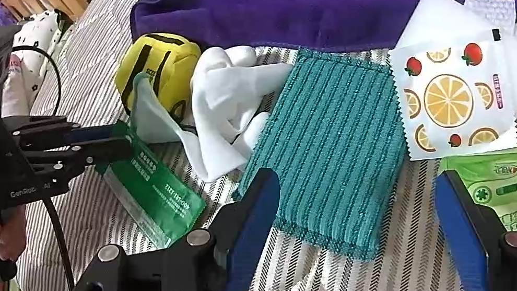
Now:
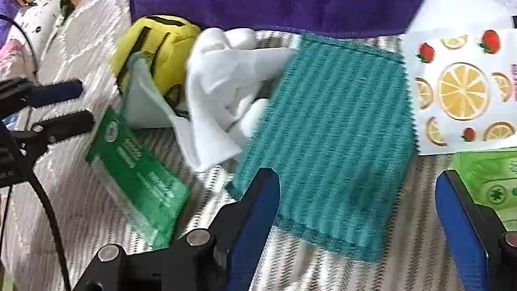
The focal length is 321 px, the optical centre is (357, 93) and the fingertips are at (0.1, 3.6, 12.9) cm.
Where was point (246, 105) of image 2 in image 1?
[248, 119]
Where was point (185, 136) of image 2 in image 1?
[192, 149]
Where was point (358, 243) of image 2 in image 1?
[356, 243]
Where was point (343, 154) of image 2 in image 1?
[339, 161]
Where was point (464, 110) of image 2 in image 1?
[450, 118]
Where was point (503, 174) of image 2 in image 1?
[488, 176]
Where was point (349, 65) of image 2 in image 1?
[343, 79]
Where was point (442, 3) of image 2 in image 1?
[427, 18]
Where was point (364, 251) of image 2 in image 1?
[362, 250]
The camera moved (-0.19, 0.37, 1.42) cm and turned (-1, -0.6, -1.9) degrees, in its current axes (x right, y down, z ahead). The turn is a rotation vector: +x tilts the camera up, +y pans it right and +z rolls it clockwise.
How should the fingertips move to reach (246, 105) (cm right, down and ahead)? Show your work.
Same point in image 1: (248, 119)
Lens distortion: small
Corrected for the turn = (248, 119) rotated by (1, 0.6, 1.9) degrees = (251, 110)
Shift in x = 251 - 246 = 5 px, too small to triangulate
Depth by eye ≈ 19.0 cm
Right of the camera ≈ -6.8 cm
Down from the camera ≈ 0.8 cm
From the fingertips = (right, down, depth) - fingertips = (-6.8, 0.8, 19.0) - (0.1, 3.6, 12.9) = (-6.9, -2.8, 6.1) cm
Between the fingers? no
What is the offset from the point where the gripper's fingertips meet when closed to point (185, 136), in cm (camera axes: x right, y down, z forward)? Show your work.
Same point in image 1: (192, 149)
Lens distortion: large, but it has little effect on this depth
Corrected for the turn = (192, 149) rotated by (1, 0.6, 1.9) degrees = (195, 138)
Shift in x = 195 - 185 = 10 px
Pixels from centre = 195 - 357 = -162 px
Depth = (focal length × move right - pixels from centre × move ahead) / shift = (321 × (-0.19) - (-162) × 1.42) / 10 = (-60.99 - (-230.04)) / 10 = 169.05 / 10 = 16.9 cm
Right of the camera ≈ -10.2 cm
Down from the camera ≈ 2.6 cm
From the fingertips = (right, down, depth) - fingertips = (-10.2, 2.6, 16.9) - (0.1, 3.6, 12.9) = (-10.3, -1.0, 4.0) cm
Between the fingers? no
